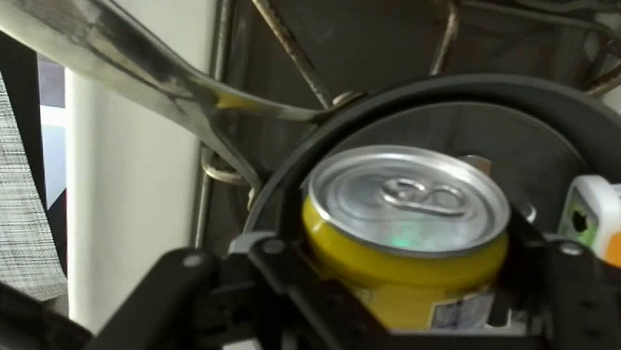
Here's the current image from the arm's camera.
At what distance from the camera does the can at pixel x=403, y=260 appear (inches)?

Estimated at 4.8 in.

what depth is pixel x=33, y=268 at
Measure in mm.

The camera is 510 mm from pixel x=33, y=268.

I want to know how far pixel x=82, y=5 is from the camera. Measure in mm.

It's about 153 mm away.

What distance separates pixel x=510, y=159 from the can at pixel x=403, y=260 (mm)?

143 mm or so.

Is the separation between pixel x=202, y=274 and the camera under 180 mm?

Yes.

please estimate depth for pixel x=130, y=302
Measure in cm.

About 10.0 cm.

